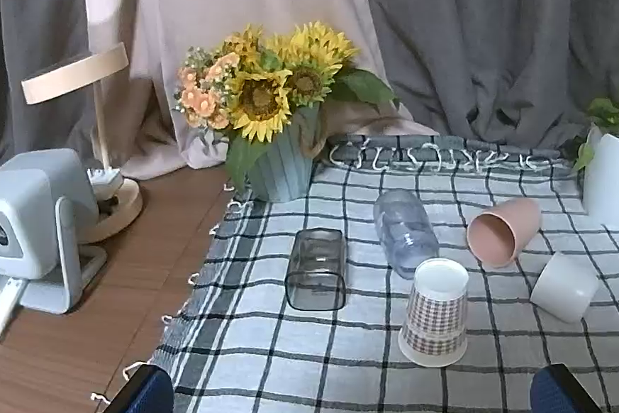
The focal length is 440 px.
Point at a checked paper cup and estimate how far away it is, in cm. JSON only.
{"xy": [434, 313], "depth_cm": 38.9}
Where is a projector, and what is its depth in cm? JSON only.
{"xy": [28, 225], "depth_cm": 39.7}
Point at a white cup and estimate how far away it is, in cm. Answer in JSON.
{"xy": [563, 286], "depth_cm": 43.5}
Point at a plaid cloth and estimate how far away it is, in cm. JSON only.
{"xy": [357, 401], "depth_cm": 39.0}
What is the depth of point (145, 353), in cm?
43.9
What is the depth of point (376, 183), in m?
0.724
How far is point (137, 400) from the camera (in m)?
0.087
